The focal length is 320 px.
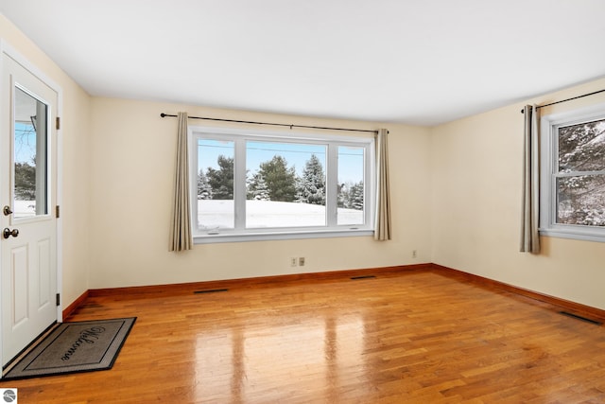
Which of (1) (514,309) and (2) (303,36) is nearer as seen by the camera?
(2) (303,36)

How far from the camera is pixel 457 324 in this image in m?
3.14

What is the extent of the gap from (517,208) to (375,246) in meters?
2.06

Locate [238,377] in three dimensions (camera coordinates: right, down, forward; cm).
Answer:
(-44, 121, 223)

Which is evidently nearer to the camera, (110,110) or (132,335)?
(132,335)

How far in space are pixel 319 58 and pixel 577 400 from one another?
122 inches

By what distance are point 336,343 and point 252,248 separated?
2215 mm

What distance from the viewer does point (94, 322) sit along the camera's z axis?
3176 millimetres

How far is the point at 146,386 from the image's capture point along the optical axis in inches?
83.0

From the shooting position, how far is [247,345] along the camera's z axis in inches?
106

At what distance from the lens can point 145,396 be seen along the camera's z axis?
2.00 m

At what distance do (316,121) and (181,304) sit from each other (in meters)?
3.18

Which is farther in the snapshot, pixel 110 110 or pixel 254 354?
pixel 110 110

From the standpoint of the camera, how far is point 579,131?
3.67 m

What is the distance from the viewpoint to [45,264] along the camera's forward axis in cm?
288

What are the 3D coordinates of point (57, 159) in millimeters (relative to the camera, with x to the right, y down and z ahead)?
(-2358, -409, 3088)

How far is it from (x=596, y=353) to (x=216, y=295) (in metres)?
3.76

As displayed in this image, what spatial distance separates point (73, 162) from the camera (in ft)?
11.4

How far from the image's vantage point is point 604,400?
6.51ft

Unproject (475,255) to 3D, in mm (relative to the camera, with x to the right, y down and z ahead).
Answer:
(2608, 815, 4855)

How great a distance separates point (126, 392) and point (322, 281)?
3.10 m

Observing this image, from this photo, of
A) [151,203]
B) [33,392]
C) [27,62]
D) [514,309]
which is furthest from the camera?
[151,203]

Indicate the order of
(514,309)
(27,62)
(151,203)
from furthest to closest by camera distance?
1. (151,203)
2. (514,309)
3. (27,62)
